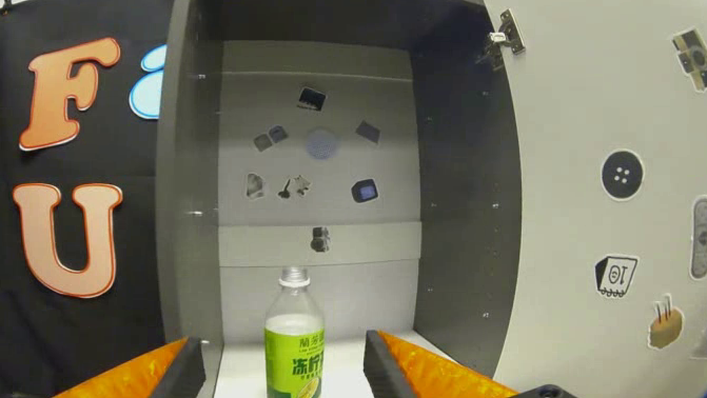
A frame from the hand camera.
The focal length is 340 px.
Operator: How much distance separates the camera from the point at (189,75)? Give it in centimetres. Leave out the unit.
Robot: 28.0
Operator: Estimate how far from the lens the point at (23,307) is. Give it in centimetres. Leave out the unit.
Robot: 53.5
Operator: Tell me the distance from the camera to the point at (373,65). Give it in centimetres. Leave out the unit.
Robot: 62.3
Operator: For the point at (222,219) and the point at (377,77), which is farther from the camera?
Robot: point at (377,77)
Operator: What depth would a depth sensor at the camera report for the point at (328,294)? Give it in centimetres. Leave out the unit.
Robot: 57.7
Operator: Please tell me the depth of the point at (17,164) as seen from the camera. Give it in centimetres. Leave out the unit.
Robot: 53.8
Operator: Judging from the image, how far is the point at (328,294) from the point at (373,65)? Give it in centimetres. Leave out the unit.
Robot: 50.0
